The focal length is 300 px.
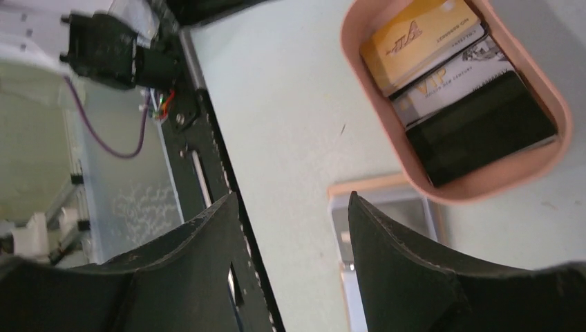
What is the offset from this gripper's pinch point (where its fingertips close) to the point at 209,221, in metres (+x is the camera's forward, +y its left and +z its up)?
(-0.047, 0.028, -0.002)

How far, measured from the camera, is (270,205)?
366mm

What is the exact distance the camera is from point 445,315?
0.056m

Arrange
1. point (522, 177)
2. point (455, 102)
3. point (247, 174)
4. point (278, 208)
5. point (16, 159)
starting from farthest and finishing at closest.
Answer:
1. point (16, 159)
2. point (247, 174)
3. point (278, 208)
4. point (455, 102)
5. point (522, 177)

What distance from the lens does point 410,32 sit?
0.253m

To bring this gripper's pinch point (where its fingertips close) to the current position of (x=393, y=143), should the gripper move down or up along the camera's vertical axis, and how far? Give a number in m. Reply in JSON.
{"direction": "up", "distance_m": 0.035}

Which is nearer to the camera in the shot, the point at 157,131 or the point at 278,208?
the point at 278,208

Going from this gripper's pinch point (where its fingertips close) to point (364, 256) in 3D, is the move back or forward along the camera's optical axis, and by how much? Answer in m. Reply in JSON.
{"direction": "back", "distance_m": 0.034}

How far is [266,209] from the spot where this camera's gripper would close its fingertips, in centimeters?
22.7

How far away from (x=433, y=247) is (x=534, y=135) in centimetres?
17.6

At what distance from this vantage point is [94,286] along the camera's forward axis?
44 mm

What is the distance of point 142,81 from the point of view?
44.5cm

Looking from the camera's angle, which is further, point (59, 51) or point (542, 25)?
point (59, 51)

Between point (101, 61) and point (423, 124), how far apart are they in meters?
0.392

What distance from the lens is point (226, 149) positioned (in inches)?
16.89

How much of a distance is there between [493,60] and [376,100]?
0.089 m

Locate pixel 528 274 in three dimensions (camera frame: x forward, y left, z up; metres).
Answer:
(0.040, -0.031, -0.015)

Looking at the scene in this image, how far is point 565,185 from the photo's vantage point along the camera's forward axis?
0.202m

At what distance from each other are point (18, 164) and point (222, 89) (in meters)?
1.124

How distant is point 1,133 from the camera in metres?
1.032

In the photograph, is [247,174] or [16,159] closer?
[247,174]

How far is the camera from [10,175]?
3.661 feet

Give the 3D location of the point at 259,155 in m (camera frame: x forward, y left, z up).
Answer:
(0.380, 0.046, 0.013)

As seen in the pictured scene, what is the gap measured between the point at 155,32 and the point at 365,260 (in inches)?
22.24

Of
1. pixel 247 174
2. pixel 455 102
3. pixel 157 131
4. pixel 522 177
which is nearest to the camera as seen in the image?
pixel 522 177

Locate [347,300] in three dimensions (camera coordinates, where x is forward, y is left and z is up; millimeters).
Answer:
(290, -50, -131)

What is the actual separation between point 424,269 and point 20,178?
1.479 m
